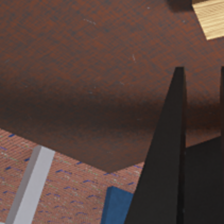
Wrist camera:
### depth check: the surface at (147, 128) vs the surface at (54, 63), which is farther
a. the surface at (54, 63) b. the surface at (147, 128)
b. the surface at (147, 128)

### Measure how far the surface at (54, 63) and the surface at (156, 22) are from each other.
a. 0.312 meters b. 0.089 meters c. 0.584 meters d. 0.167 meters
d. 0.167 meters

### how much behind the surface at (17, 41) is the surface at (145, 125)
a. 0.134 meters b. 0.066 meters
a. 0.134 meters

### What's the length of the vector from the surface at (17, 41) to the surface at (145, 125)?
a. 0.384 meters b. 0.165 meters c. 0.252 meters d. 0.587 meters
c. 0.252 meters

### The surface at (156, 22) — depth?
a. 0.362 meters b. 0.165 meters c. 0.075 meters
a. 0.362 meters

